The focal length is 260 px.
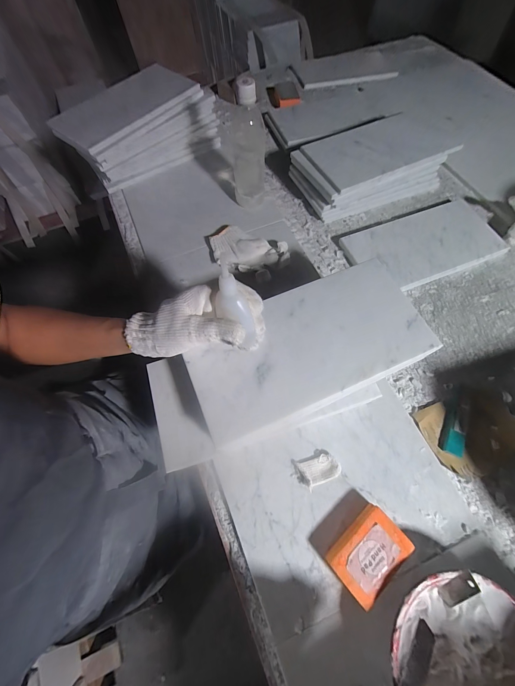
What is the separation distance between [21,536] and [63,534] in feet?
0.139

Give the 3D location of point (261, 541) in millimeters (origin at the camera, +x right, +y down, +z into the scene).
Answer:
(5, 265, 351)

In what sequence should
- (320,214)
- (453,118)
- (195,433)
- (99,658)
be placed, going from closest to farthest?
(195,433)
(320,214)
(453,118)
(99,658)

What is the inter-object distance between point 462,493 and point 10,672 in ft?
1.632

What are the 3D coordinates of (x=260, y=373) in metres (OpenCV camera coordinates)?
(0.003, 0.037, 0.319)

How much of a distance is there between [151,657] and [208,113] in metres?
1.590

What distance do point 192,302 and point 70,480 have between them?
0.196 metres

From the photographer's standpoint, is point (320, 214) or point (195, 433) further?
point (320, 214)

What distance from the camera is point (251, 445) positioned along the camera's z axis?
1.298ft

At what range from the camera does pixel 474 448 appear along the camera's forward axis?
0.399m

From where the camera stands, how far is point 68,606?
0.224 m

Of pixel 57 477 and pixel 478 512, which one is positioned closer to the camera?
pixel 57 477

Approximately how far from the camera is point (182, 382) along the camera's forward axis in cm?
37.3

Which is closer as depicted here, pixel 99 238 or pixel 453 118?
pixel 453 118

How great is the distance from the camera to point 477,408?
0.420m

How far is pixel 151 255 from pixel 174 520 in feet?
1.614

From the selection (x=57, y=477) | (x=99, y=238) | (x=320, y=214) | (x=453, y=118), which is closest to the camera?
(x=57, y=477)

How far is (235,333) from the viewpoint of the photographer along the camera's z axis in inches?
9.91

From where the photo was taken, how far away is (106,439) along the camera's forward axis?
0.367 metres

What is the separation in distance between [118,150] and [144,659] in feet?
4.735

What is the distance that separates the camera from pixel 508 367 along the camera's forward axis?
17.86 inches

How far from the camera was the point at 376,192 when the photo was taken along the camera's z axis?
576 millimetres

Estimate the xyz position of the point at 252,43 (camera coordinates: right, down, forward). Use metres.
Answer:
(-0.026, -1.427, 1.254)
